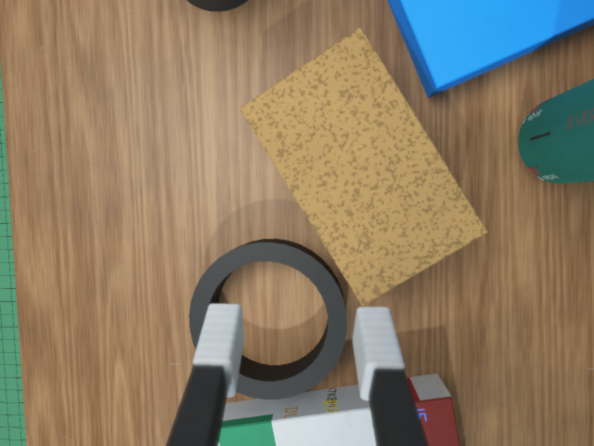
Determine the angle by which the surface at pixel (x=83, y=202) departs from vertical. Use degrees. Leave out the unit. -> 90
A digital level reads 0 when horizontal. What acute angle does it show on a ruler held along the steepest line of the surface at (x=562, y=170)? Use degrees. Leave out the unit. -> 90
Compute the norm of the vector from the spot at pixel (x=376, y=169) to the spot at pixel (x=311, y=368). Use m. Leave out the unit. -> 0.128
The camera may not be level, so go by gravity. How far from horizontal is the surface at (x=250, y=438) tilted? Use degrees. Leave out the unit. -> 0
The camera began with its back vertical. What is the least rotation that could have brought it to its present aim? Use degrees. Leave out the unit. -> 84
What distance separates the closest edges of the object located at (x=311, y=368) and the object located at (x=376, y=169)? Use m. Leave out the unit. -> 0.008
